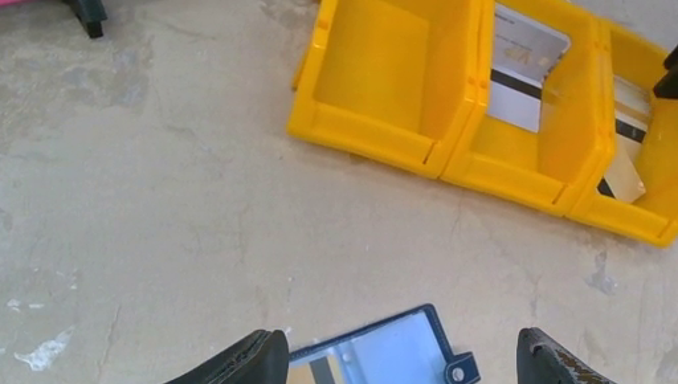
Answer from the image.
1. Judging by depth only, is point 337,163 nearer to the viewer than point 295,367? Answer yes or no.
No
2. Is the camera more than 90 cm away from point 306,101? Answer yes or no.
No
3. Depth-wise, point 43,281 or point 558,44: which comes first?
point 43,281
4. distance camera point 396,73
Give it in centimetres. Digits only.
48.9
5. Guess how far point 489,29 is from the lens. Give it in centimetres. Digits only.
43.4
